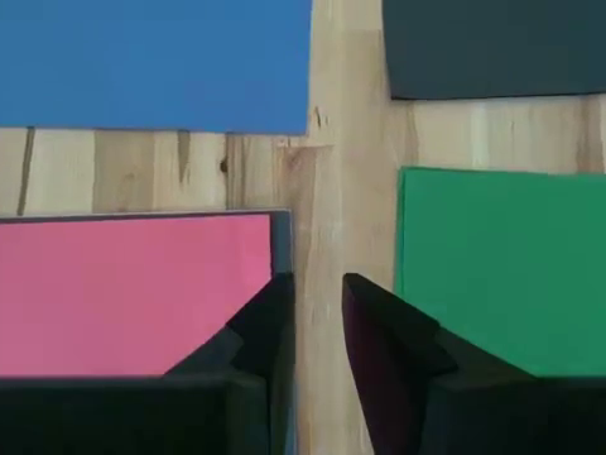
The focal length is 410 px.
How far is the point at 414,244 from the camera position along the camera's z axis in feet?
0.90

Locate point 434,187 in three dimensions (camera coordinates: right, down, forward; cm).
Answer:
(8.8, -2.7, 27.7)

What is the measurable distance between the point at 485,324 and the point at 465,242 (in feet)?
0.18

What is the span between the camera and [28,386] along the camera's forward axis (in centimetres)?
3.3

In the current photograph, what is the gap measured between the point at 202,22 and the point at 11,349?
0.26m

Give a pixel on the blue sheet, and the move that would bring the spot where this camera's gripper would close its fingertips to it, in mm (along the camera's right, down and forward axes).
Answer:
[104,63], offset (-149, -136, 176)

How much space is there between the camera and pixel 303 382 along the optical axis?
0.27 m

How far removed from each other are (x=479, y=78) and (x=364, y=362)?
25.8cm

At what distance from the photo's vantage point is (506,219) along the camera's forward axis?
0.28 metres

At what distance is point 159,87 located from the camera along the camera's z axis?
0.933 ft

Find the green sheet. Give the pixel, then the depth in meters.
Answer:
(544, 273), 0.272 meters

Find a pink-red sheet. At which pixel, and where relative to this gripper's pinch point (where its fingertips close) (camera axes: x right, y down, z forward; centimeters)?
[71, 297], offset (-16.3, 2.9, 16.0)

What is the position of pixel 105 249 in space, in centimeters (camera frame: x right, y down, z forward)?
(-13.6, 1.5, 27.3)

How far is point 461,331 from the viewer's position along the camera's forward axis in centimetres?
26.9

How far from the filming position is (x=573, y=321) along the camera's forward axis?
0.27 m

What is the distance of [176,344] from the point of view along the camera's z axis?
267mm

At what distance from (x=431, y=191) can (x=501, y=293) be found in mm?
80
